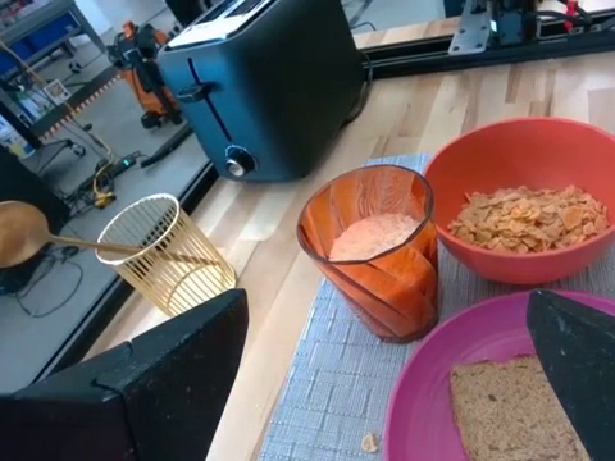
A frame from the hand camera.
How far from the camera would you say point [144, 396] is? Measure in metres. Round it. Approximately 0.07 m.
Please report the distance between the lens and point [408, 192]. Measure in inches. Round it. Maybe 11 in.
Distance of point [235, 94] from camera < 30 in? Yes.
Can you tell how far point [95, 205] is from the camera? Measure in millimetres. Around 2514 mm.
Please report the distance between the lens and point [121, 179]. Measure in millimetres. About 2626 mm.
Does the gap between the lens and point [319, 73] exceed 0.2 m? Yes.
